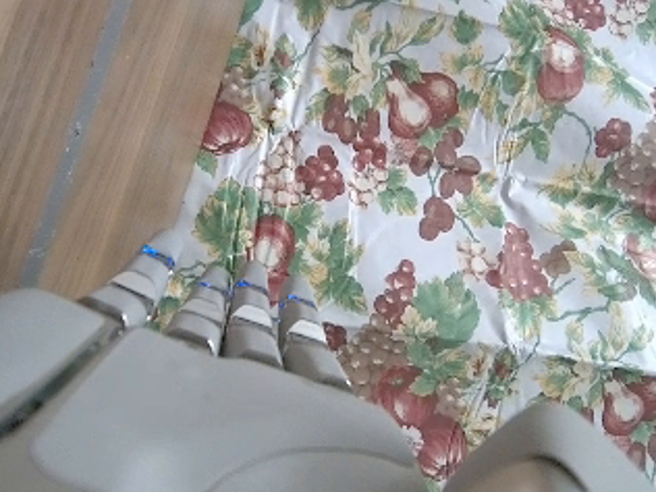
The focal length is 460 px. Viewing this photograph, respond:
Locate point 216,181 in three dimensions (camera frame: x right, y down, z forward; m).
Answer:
(-0.115, -0.062, 0.477)

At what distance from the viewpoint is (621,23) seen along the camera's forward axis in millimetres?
568

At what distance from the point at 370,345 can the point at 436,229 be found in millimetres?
143

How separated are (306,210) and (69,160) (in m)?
0.28

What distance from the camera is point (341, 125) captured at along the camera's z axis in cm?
52.0

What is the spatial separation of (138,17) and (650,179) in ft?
1.85

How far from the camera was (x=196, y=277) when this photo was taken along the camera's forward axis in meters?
0.46

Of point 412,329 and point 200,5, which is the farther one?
point 412,329

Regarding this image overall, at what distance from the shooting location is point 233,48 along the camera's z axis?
1.641 feet

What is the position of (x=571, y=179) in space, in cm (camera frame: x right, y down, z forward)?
(29.0, -7.3, 54.7)

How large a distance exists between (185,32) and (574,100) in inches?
16.71

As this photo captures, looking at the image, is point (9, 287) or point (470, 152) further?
point (470, 152)

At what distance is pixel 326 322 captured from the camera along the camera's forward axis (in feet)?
1.56

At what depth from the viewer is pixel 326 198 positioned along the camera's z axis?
499mm

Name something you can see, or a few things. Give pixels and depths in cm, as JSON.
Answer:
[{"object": "cloth", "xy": [586, 129], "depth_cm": 52.8}]

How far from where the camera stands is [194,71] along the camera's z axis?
0.39 m

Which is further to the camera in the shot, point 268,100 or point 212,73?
point 268,100

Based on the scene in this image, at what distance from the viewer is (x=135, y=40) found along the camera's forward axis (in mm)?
268
